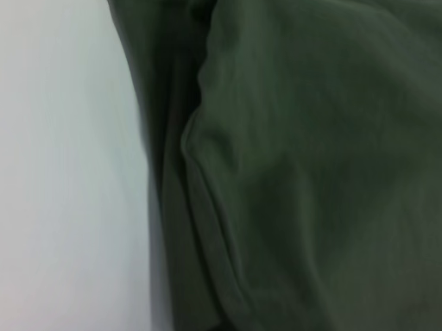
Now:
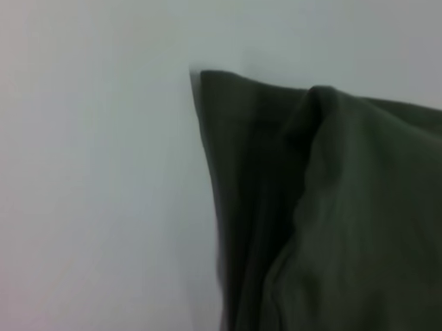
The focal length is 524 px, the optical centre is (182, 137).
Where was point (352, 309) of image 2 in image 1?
[268, 162]
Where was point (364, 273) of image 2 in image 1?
[277, 130]
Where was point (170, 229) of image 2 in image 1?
[91, 106]
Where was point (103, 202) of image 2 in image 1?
[20, 85]
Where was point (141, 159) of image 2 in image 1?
[53, 43]
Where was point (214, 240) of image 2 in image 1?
[135, 112]
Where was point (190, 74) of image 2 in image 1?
out of view
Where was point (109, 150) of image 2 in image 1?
[20, 36]
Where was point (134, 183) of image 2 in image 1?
[49, 66]
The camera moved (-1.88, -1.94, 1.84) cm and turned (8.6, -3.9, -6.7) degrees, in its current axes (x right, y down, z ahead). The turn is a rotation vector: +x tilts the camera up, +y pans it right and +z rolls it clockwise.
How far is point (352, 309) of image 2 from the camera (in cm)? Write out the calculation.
In image 1: (268, 162)
Lens distortion: small
With the camera's turn undone = (268, 162) rotated by (-8.6, 3.9, 6.7) degrees = (299, 255)
Shift in y = 255 - 309 = -54 px
Pixels from centre = 255 - 137 = 118 px
Depth = (focal length · move down - pixels from centre · move ahead) / shift = (524 · (-1.94) - 118 · 1.84) / (-54) = (-1016.56 - 217.12) / (-54) = -1233.68 / (-54) = 22.8 cm
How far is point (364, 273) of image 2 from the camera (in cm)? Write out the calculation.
In image 1: (277, 130)
Lens distortion: small
With the camera's turn undone = (277, 130) rotated by (-8.6, 3.9, 6.7) degrees = (311, 223)
Shift in x = 311 - 364 = -53 px
Pixels from centre = 311 - 182 = 129 px
Depth = (focal length · move right - pixels from centre · move ahead) / shift = (524 · (-1.88) - 129 · 1.84) / (-53) = (-985.12 - 237.36) / (-53) = -1222.48 / (-53) = 23.1 cm
